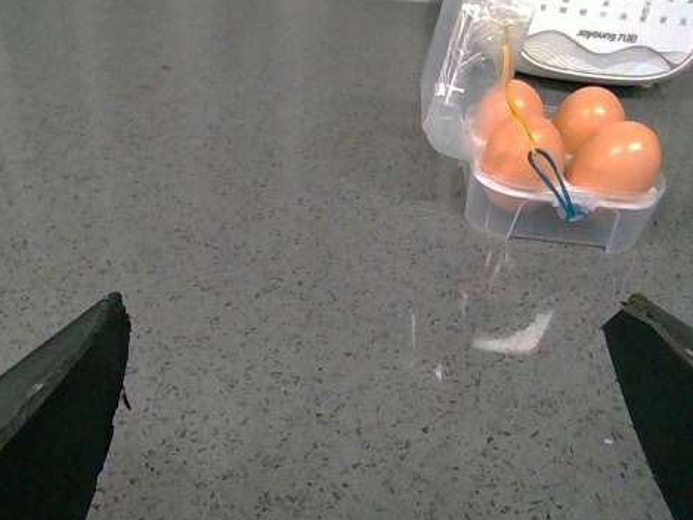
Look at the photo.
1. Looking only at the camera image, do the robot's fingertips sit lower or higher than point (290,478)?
Higher
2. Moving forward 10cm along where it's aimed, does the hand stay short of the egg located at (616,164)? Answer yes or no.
Yes
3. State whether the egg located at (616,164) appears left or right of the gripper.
Right
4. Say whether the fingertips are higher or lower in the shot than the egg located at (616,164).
Lower
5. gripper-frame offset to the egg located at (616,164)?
14.7cm right; 6.9cm down; 19.1cm forward
